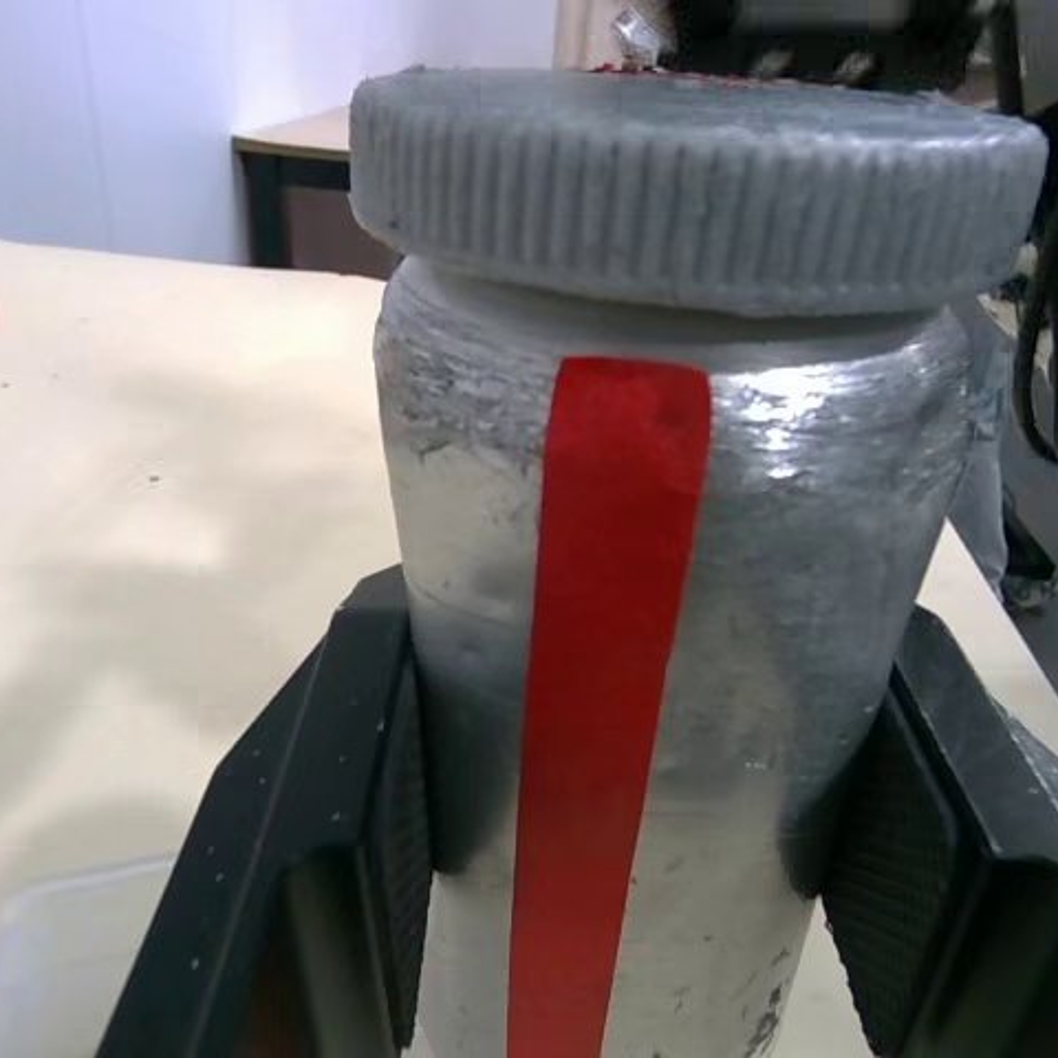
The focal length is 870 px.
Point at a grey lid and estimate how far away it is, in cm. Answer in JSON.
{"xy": [862, 232], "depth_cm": 5.3}
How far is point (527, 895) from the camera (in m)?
0.072
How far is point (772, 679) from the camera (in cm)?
6.1
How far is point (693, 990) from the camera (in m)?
0.079
